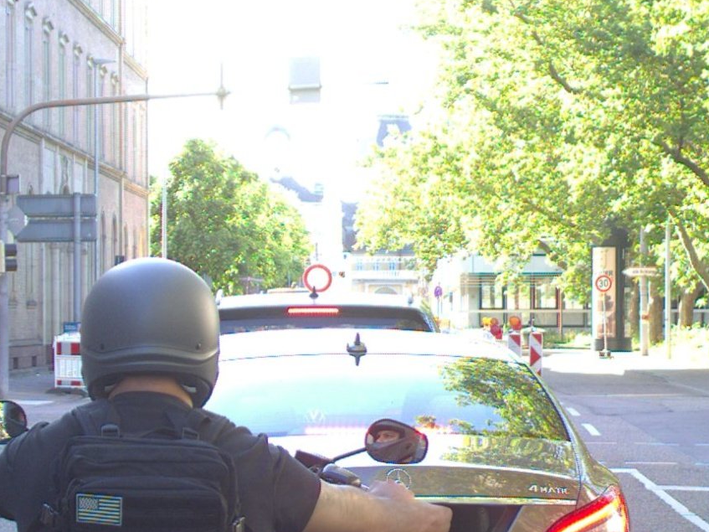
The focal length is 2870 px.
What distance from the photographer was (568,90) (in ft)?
253

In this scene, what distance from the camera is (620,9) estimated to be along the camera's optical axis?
75.2 m

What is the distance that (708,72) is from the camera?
69.7 metres

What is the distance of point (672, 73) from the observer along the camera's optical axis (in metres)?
70.8

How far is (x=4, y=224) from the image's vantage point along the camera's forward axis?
200 feet

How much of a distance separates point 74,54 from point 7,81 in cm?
1246

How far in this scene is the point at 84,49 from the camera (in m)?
75.2

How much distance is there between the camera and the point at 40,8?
66.9m

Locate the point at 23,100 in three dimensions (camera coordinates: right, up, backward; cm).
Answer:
(-736, 363, -6411)

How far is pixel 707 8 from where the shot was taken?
5990 cm

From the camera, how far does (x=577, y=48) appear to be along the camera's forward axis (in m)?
75.0

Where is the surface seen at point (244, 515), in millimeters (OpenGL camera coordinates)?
(-190, -429, -4968)

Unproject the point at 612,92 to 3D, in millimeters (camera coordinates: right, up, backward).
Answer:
(6478, 4314, -72062)
